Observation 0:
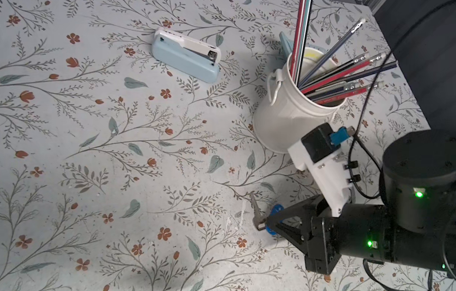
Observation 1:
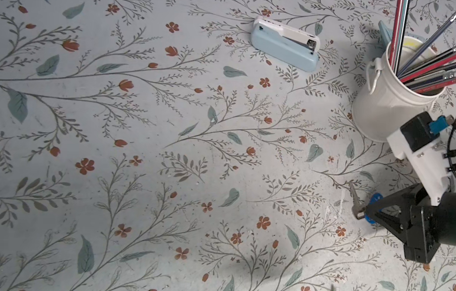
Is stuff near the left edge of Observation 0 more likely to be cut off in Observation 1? No.
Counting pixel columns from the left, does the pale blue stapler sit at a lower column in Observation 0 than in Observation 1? Yes.
